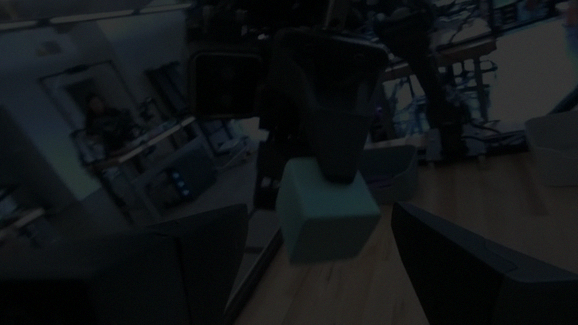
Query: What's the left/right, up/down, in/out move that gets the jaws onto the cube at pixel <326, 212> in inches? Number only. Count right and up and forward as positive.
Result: +0.1, +0.0, +0.0
